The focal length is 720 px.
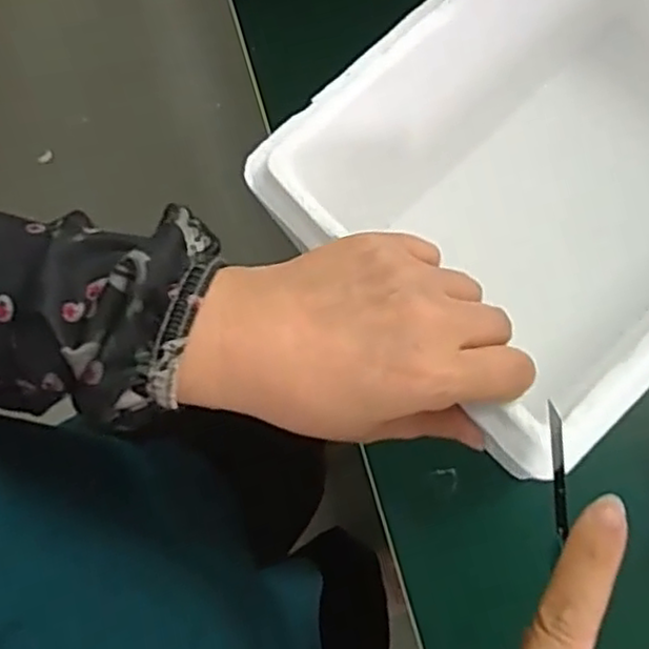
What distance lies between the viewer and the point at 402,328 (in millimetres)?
253

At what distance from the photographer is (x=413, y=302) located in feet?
0.846

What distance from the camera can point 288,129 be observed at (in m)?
0.319

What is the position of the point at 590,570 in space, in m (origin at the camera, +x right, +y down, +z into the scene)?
(0.081, 0.073, 0.212)

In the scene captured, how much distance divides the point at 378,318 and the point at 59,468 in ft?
0.538

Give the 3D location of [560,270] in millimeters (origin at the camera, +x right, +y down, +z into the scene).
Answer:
(150, -35, 435)

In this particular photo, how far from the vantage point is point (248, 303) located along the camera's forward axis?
0.867 feet

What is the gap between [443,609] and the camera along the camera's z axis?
15.99 inches

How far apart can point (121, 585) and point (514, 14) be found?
1.036 feet

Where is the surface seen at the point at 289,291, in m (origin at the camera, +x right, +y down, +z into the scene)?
(-0.010, -0.013, 0.266)

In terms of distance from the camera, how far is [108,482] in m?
0.362

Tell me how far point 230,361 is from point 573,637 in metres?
0.138

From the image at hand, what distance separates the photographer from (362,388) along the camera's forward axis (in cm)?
25.4

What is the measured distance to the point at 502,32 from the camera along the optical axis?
1.166 feet

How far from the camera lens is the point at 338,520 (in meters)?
1.107
